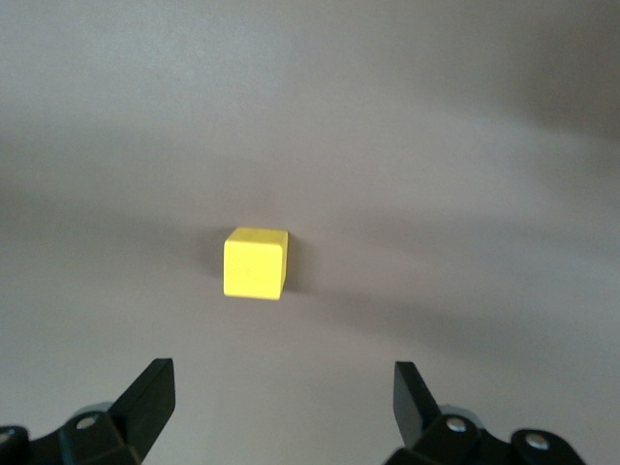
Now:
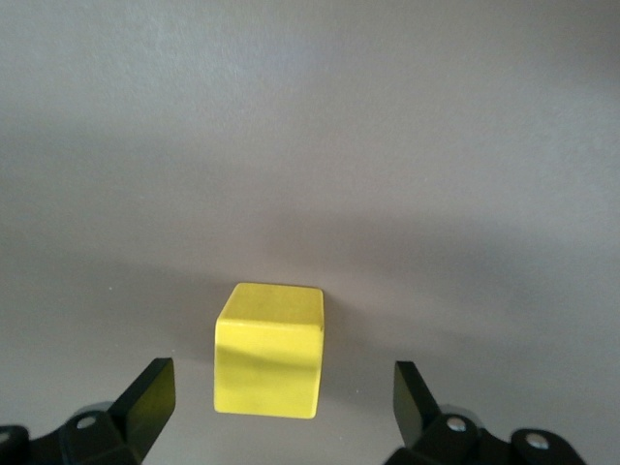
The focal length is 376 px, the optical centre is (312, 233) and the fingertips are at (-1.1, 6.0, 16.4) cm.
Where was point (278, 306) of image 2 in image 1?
[261, 236]
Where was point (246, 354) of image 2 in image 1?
[242, 260]
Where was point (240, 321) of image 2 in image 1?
[239, 241]
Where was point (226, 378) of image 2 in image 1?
[231, 275]
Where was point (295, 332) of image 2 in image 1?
[270, 248]
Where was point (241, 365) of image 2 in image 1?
[239, 267]
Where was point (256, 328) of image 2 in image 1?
[248, 245]
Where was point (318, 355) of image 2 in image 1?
[282, 260]
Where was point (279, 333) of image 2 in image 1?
[260, 248]
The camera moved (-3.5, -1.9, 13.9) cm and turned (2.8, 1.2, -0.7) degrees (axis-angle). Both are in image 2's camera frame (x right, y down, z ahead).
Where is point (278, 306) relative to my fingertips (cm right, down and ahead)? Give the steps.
Same point in image 1: (261, 236)
Lens distortion: small
With the camera's turn undone = (261, 236) rotated by (-2.8, -1.2, 0.7) degrees = (253, 254)
Shift in y = 254 - 306 = -52 px
Pixels from centre = 254 - 233 = 21 px
Depth = (focal length * move down - pixels from centre * move ahead) / shift = (376 * (-1.9) - 21 * 13.9) / (-52) = (-714.4 - 291.9) / (-52) = -1006.3 / (-52) = 19.4 cm
Right of the camera = (x - centre x) * depth / focal length = (278 - 312) * 19.4 / 376 = -1.8 cm
Down from the camera = (y - centre y) * depth / focal length = (306 - 233) * 19.4 / 376 = 3.8 cm
Offset = (right, down, depth) - fingertips = (-1.8, 3.8, 19.4) - (-1.1, 6.0, 16.4) = (-0.7, -2.2, 3.0) cm
If I closed now, would that point be between the fingertips? no
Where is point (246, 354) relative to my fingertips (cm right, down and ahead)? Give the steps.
Same point in image 1: (242, 260)
Lens distortion: small
With the camera's turn undone = (242, 260) rotated by (-2.8, -1.2, 0.7) degrees = (233, 278)
Shift in y = 278 - 354 = -76 px
Pixels from centre = 278 - 233 = 45 px
Depth = (focal length * move down - pixels from centre * move ahead) / shift = (376 * (-1.9) - 45 * 13.9) / (-76) = (-714.4 - 625.5) / (-76) = -1339.9 / (-76) = 17.6 cm
Right of the camera = (x - centre x) * depth / focal length = (246 - 312) * 17.6 / 376 = -3.1 cm
Down from the camera = (y - centre y) * depth / focal length = (354 - 233) * 17.6 / 376 = 5.7 cm
Offset = (right, down, depth) - fingertips = (-3.1, 5.7, 17.6) - (-1.1, 6.0, 16.4) = (-2.0, -0.3, 1.2) cm
If I closed now, would that point be between the fingertips? maybe
